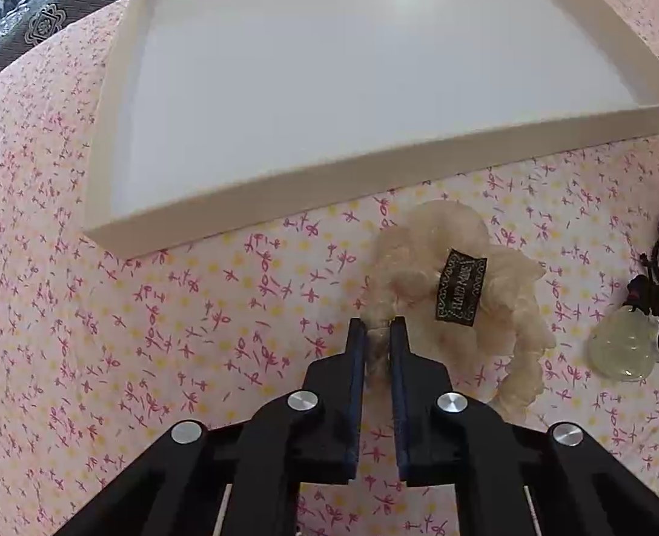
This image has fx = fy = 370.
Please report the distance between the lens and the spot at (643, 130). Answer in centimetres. 15.3 cm from the camera.
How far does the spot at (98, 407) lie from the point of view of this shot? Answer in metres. It's roughly 0.137 m from the lens.
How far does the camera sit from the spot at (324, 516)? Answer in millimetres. Roughly 120 mm from the viewpoint.
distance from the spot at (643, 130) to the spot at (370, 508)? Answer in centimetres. Roughly 24.5 cm in a straight line.
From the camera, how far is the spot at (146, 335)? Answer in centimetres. 14.6 cm.
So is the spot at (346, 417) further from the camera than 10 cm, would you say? No.
